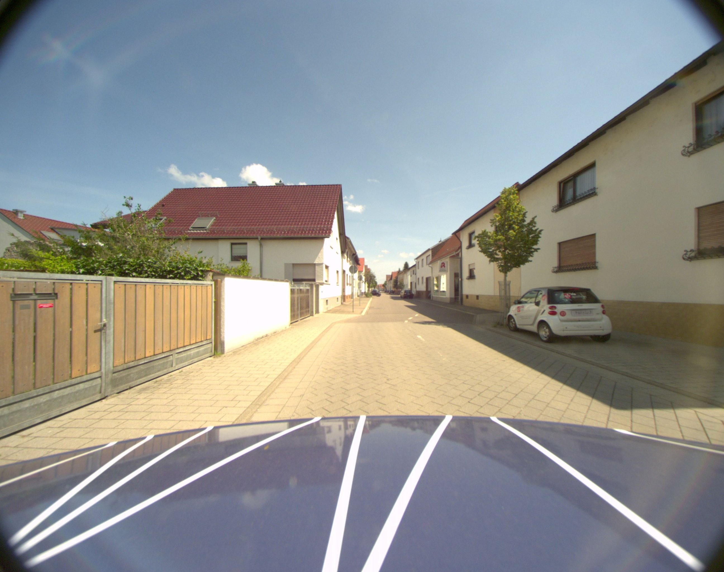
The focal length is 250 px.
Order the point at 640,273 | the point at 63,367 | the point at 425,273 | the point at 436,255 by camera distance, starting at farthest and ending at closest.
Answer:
the point at 425,273 → the point at 436,255 → the point at 640,273 → the point at 63,367

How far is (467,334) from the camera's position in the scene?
885cm

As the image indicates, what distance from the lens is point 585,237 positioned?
10062mm

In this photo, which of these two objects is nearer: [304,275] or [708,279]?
[708,279]

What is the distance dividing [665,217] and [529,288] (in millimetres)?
6709

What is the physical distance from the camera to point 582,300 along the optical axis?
267 inches

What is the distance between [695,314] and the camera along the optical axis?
21.5 ft

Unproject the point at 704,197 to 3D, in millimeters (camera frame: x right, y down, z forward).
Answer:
(8547, -2304, 6382)

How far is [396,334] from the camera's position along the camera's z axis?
8728 mm

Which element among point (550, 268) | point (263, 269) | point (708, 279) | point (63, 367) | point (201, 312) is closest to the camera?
point (63, 367)

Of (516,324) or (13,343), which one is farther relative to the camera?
(516,324)

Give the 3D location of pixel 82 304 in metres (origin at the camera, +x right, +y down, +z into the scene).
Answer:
(-3.54, 0.20, 3.21)

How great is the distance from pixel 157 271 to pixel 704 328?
1314 centimetres

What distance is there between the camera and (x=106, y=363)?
349 centimetres

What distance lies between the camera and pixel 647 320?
7671 mm

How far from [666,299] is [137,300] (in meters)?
12.5

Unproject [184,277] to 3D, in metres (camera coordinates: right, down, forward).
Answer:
(-3.78, -0.25, 5.38)

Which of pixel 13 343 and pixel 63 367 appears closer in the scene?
pixel 13 343

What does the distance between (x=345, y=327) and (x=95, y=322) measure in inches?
323

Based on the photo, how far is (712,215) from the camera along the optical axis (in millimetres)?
6290

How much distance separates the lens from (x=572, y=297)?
6.84 meters

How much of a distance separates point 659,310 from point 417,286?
41.7m

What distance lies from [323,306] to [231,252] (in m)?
7.11
